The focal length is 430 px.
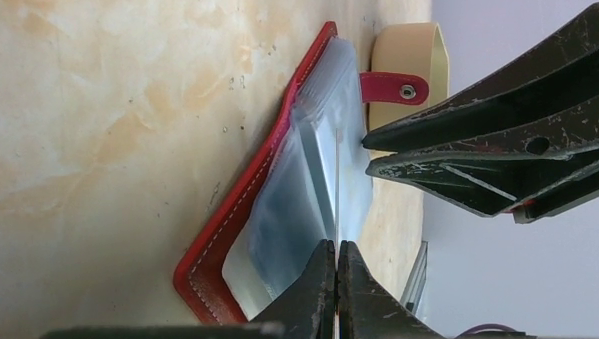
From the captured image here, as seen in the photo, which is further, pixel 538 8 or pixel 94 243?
pixel 538 8

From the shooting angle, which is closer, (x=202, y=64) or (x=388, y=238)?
(x=202, y=64)

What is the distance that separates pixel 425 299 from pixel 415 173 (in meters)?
0.619

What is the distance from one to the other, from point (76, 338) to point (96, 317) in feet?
0.238

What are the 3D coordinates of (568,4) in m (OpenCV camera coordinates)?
(0.408, -0.251, 0.631)

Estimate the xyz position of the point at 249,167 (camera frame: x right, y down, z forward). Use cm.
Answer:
(-1.7, -0.1, 15.1)

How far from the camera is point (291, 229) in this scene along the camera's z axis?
159 millimetres

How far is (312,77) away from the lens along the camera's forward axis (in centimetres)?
19.4

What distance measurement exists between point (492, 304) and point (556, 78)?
2.248 ft

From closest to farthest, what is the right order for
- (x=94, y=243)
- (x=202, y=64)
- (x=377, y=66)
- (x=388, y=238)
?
(x=94, y=243) < (x=202, y=64) < (x=377, y=66) < (x=388, y=238)

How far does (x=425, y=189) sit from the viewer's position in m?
0.229

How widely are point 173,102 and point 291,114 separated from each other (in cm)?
6.3

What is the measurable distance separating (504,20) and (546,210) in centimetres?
55.9

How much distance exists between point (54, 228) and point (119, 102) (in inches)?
1.22

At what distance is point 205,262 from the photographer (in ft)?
0.425

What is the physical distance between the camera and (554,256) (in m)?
0.700

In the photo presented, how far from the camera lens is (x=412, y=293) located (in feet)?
2.047

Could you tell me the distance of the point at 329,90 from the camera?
186mm

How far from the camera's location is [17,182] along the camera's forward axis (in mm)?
81

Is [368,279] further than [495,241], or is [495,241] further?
[495,241]

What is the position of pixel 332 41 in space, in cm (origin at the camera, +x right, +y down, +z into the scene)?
(1.7, -6.3, 21.6)

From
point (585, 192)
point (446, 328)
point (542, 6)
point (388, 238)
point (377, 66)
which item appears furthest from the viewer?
point (446, 328)

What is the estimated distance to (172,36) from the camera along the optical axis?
11.7 cm
